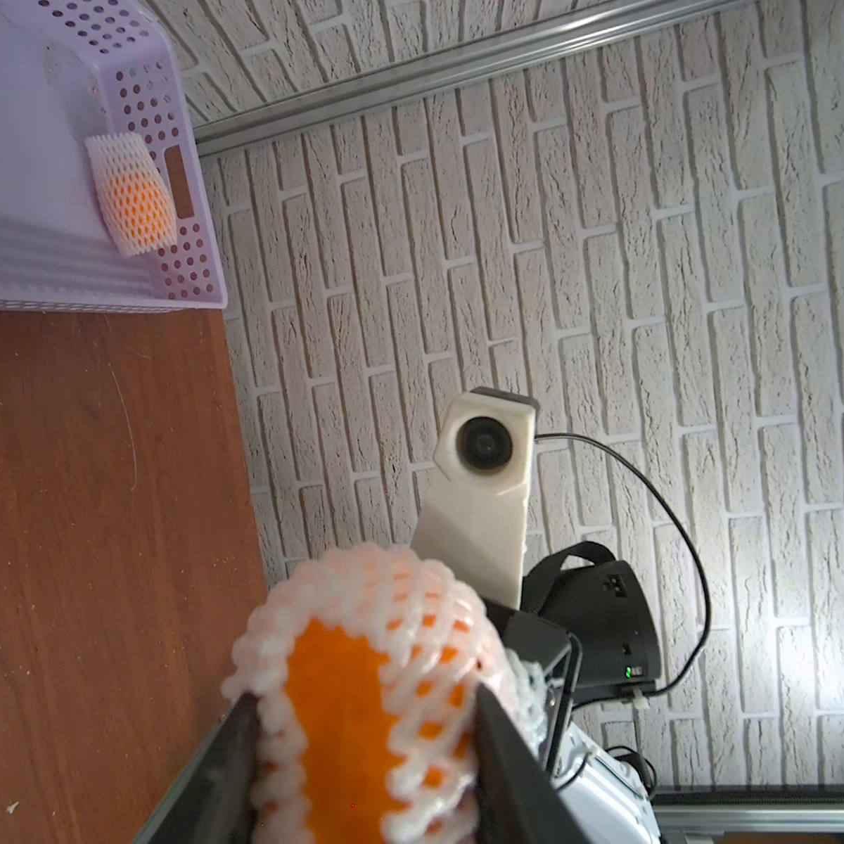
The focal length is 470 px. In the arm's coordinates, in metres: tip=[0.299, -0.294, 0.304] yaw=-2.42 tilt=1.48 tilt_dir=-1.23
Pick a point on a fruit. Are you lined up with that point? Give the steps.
Fruit: at (333, 730)
Going straight down, the gripper lands: left of the image
Error right in the image ≈ -0.017 m (as if seen from straight overhead; perspective puts the point's pixel right of the landing spot)
Error up in the image ≈ -0.007 m
Image right, in the arm's axes = (cos(yaw), sin(yaw)) = (cos(-2.42), sin(-2.42)) = (-0.751, -0.661)
Image up, in the arm's axes = (-sin(yaw), cos(yaw)) = (0.661, -0.751)
Move = error right × image right + error up × image up = -0.017 × (-0.751, -0.661) + (-0.007) × (0.661, -0.751) = (0.008, 0.016) m
Goal = tip + move = (0.299, -0.294) + (0.008, 0.016) = (0.307, -0.278) m
Length of the move = √(0.008² + 0.016²) = 0.018 m
Lined up (within 0.02 m)? 0.018 < 0.02, so yes
